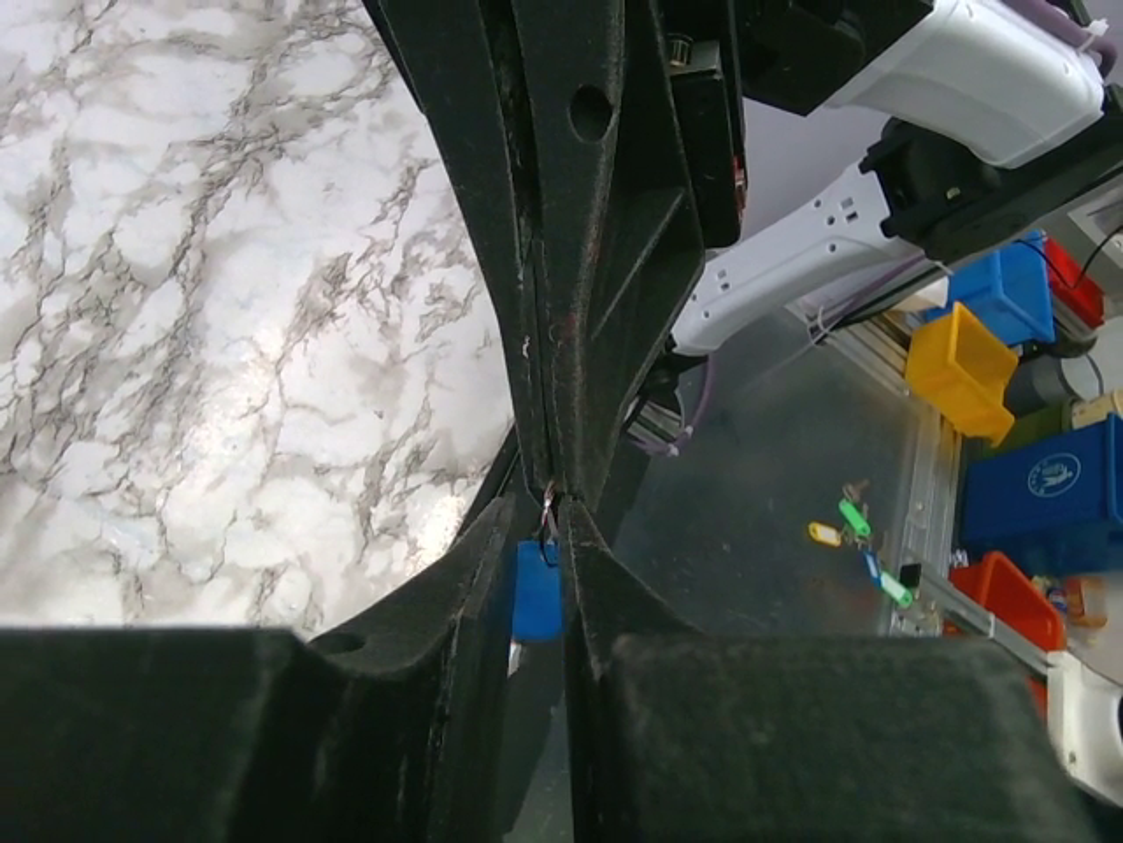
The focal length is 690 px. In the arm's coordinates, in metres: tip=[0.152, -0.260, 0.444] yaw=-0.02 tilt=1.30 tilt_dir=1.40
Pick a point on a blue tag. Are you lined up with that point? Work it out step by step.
Blue tag: at (544, 606)
Going straight down, the gripper lands at: (281, 653)
Offset right in the picture ≈ 0.006 m
Offset up in the picture ≈ -0.018 m, after correcting for the viewing angle (in raw pixels, the point is above the landing spot)
Picture right, in the arm's axes = (cos(yaw), sin(yaw)) = (cos(-0.02), sin(-0.02)) = (1.000, -0.020)
Picture up, in the arm's axes = (-sin(yaw), cos(yaw)) = (0.020, 1.000)
Move = offset right · picture right + offset up · picture up = 0.006 · (1.000, -0.020) + (-0.018) · (0.020, 1.000) = (0.006, -0.018) m
Target = tip + move = (0.152, -0.260) + (0.006, -0.018) = (0.158, -0.278) m
Length of the move = √(0.006² + (-0.018)²) = 0.019 m
Lined up (within 0.02 m)? 0.019 < 0.02, so yes
